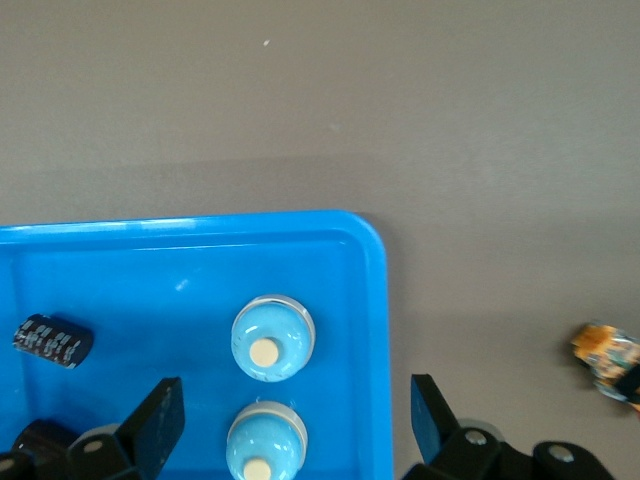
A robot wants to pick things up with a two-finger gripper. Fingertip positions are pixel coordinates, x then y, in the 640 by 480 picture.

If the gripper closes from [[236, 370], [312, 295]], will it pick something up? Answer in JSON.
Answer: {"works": true}

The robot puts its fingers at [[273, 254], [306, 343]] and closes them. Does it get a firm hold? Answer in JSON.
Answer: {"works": false, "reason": "finger_hits_object"}

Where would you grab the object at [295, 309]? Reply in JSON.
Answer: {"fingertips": [[226, 306], [322, 360]]}

